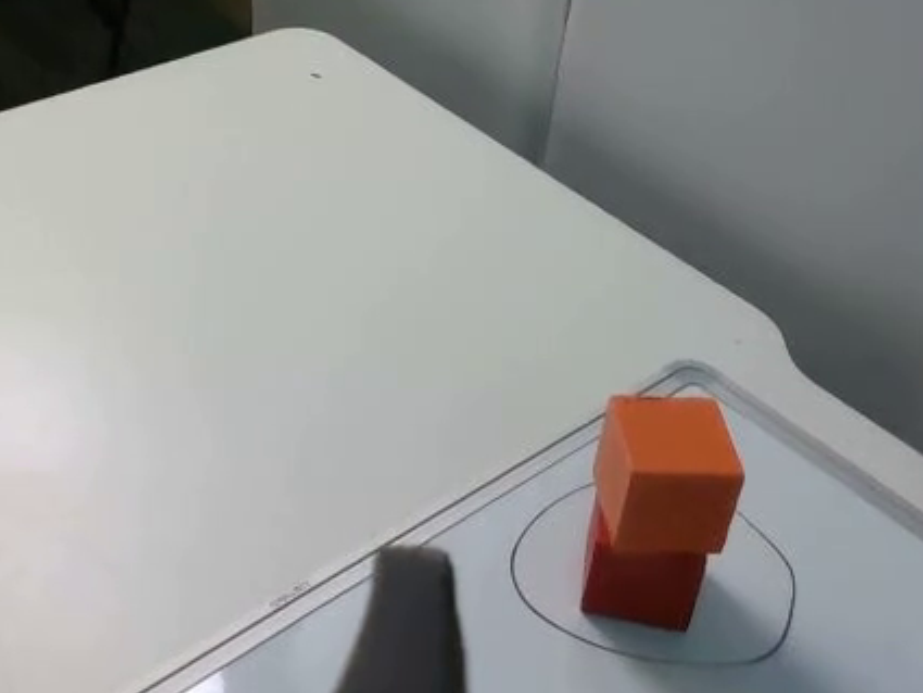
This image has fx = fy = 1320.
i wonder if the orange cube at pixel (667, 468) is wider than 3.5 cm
Yes.

